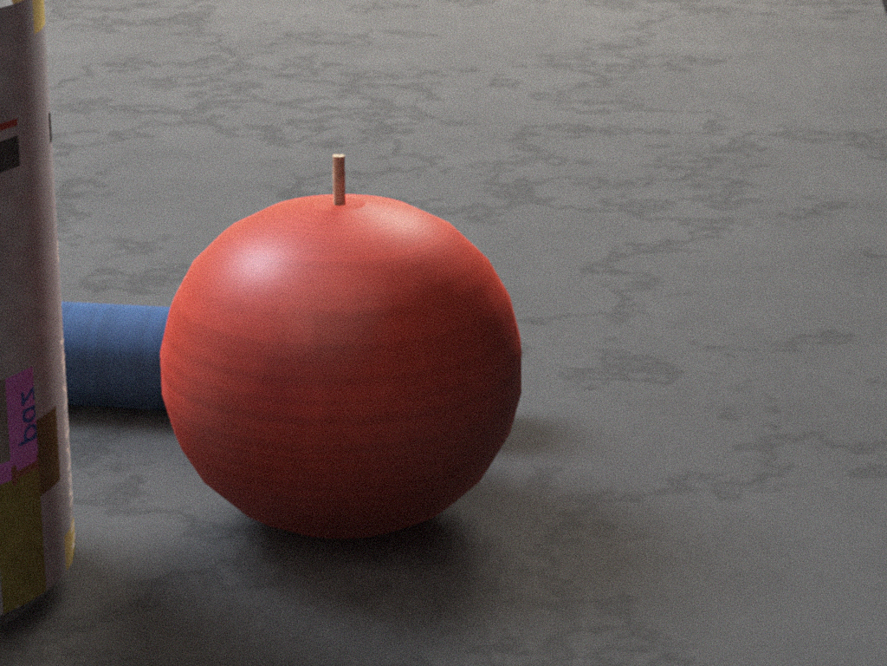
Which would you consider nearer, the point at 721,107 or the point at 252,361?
the point at 252,361

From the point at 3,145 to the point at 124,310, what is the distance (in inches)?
5.49

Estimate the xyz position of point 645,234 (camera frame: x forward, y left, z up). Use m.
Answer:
(0.703, -0.062, 0.030)

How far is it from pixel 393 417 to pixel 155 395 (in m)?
0.112

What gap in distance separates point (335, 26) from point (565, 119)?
20.8 cm

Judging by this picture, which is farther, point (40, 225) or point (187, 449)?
point (187, 449)

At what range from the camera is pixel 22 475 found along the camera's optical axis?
1.414 ft

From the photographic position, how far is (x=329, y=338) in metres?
0.445

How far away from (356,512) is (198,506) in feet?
0.178

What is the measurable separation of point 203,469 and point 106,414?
0.094 meters

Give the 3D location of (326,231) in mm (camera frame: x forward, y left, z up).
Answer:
(458, 23, 20)

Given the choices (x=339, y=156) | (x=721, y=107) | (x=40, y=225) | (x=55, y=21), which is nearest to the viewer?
(x=40, y=225)

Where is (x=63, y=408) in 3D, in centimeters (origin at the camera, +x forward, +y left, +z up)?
(44.7, 7.4, -1.5)

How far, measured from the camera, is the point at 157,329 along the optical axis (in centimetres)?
54.2

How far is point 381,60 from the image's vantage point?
3.140 feet

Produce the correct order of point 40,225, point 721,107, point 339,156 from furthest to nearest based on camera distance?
point 721,107
point 339,156
point 40,225

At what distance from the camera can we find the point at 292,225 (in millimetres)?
461

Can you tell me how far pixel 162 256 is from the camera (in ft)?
2.239

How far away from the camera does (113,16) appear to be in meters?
1.053

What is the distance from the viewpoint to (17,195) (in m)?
0.418

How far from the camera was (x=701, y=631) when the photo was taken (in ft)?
1.441

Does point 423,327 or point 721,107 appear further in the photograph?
point 721,107

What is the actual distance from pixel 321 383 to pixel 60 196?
325 mm
